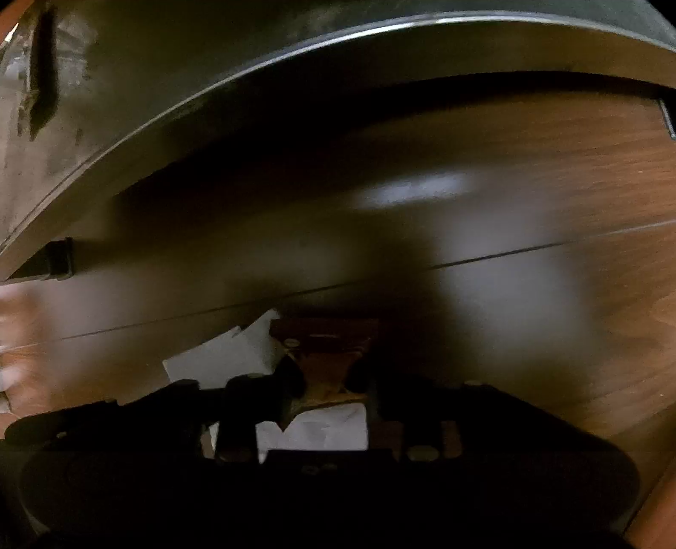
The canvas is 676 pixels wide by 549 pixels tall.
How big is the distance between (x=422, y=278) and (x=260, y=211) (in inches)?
3.94

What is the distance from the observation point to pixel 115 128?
0.264 feet

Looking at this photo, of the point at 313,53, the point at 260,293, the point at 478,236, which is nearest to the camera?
the point at 313,53

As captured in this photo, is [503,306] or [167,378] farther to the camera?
[167,378]

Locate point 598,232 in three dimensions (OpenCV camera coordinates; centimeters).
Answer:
(15.6, -2.7, 14.2)

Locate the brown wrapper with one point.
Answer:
(325, 339)

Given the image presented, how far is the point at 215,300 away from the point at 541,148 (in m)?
0.221

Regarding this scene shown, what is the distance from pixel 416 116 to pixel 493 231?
3.01 inches

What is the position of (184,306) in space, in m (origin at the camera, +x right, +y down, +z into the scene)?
(-0.105, 0.021, 0.198)

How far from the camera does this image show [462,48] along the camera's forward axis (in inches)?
2.86

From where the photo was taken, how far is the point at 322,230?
0.575 feet

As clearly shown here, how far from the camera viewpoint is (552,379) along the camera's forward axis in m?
0.156

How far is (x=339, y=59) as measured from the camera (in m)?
0.076

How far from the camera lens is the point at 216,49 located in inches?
2.70

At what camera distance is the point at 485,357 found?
0.164 metres

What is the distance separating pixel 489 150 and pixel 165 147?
6.24 inches

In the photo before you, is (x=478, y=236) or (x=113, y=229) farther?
(x=113, y=229)

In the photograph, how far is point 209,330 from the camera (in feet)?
0.640
